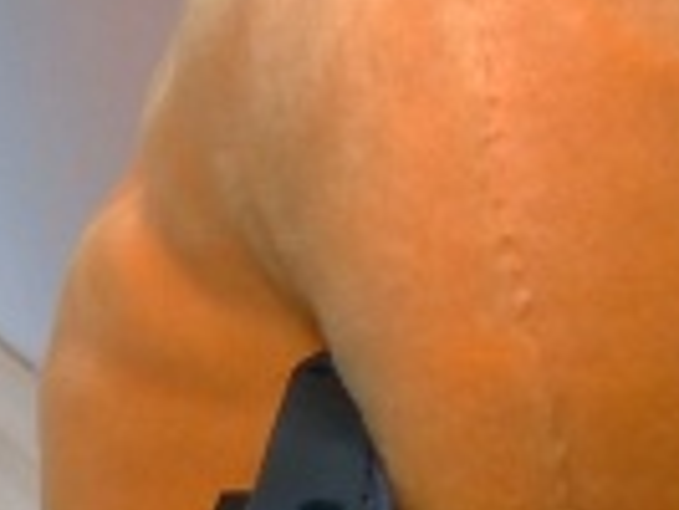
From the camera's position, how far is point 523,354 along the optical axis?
0.233 ft

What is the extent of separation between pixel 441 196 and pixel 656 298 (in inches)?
0.61

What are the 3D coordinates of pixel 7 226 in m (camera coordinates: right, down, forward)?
(-0.066, -0.005, 0.232)

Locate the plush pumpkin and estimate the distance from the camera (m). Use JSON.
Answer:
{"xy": [569, 247], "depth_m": 0.071}

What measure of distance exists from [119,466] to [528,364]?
0.045 meters

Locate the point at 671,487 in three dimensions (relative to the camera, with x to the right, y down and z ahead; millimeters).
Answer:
(22, 15, 71)

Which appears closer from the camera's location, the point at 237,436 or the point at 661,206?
the point at 661,206

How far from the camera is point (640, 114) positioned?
0.071 metres

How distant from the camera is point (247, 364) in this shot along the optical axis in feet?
0.311

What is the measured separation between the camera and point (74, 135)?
0.624 ft

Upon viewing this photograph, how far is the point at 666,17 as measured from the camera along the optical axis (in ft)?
0.237

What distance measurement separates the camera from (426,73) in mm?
74

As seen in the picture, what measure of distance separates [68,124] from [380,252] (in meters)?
0.125

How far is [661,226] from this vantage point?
71 mm

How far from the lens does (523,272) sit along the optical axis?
7.1 cm

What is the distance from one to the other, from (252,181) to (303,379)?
16 millimetres
